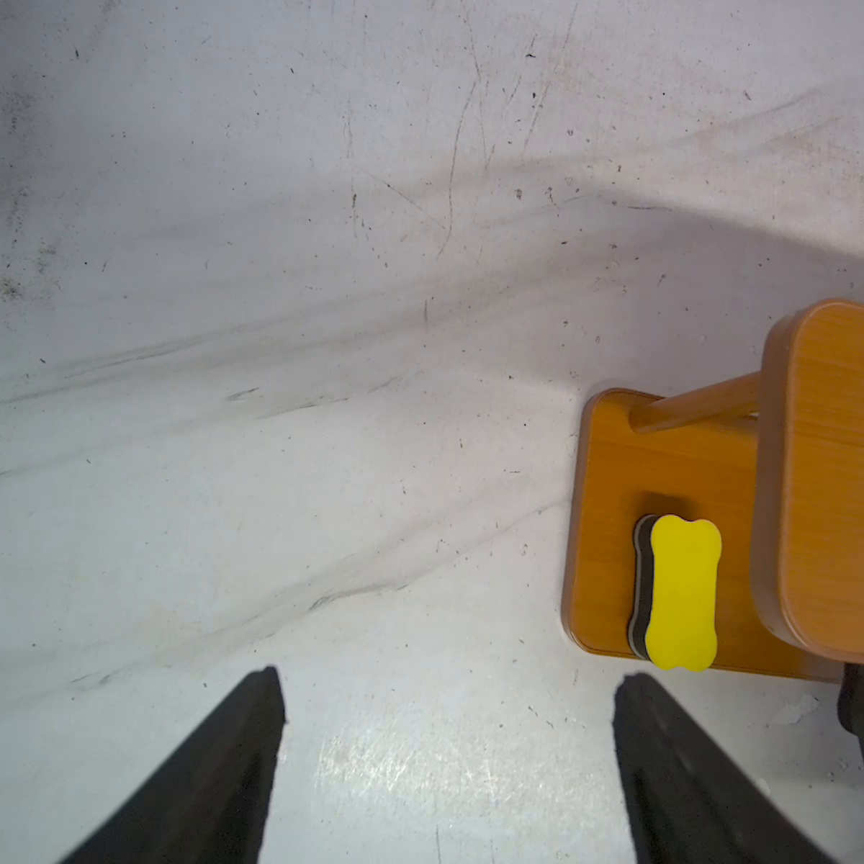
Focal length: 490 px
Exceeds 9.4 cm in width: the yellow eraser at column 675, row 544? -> No
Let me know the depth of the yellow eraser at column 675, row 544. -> Roughly 25.1 cm
